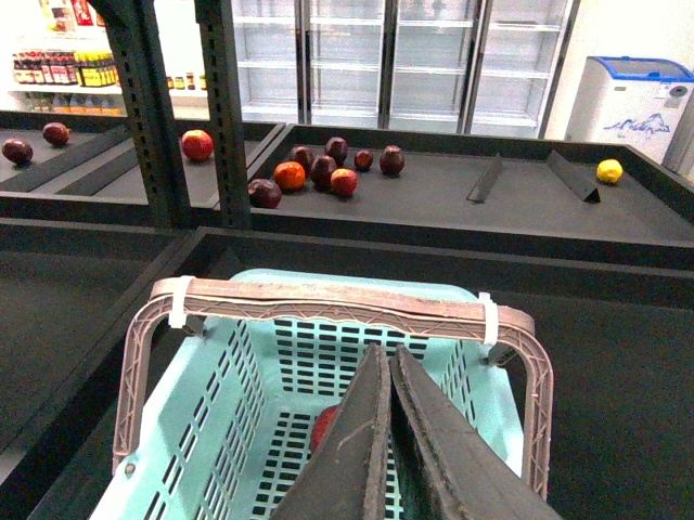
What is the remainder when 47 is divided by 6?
The remainder is 5.
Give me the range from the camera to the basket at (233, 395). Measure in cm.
roughly 46.9 centimetres
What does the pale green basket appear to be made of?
The basket appears to be made of plastic.
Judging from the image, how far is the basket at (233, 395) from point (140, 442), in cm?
roughly 16.5 centimetres
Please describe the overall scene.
The scene resembles a grocery store, with dark display bins in the middle holding a few scattered round items that are mostly red, along with a yellow one. A pale green basket with a brownish handle stands in the foreground near the dark gripper. In the background are glass-fronted cabinets with mostly empty shelves, rows of bottles on the left and a white and blue chest on the right.
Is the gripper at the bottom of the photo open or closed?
The gripper appears to be closed, as its dark fingers meet near their tips.
